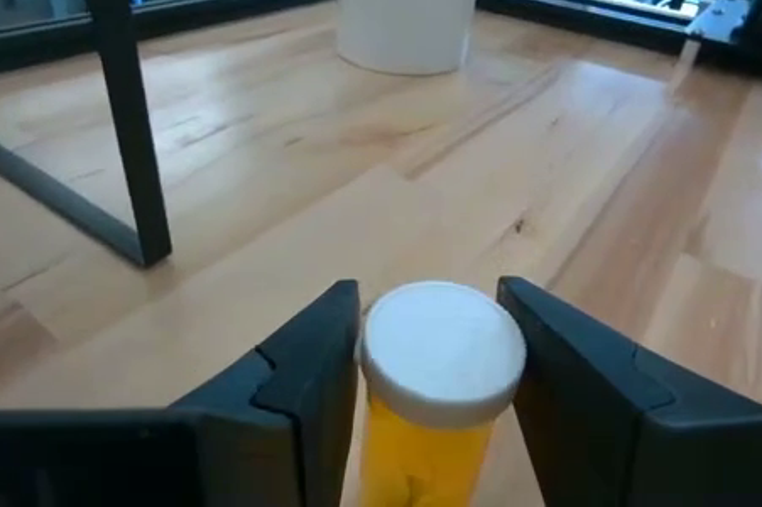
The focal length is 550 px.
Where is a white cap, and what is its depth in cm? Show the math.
Location: (443, 347)
Edges: (360, 354), (524, 354)
Size in pixels = 524 − 360 = 164 px
True size ≈ 2.6 cm
Depth = focal length × true size ÷ size in pixels = 550 × 2.6 ÷ 164 = 8.7 cm
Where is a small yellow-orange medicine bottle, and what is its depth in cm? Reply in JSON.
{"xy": [426, 438], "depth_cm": 8.5}
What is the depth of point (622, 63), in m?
0.42
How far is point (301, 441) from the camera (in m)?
0.06
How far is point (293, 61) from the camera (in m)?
0.37
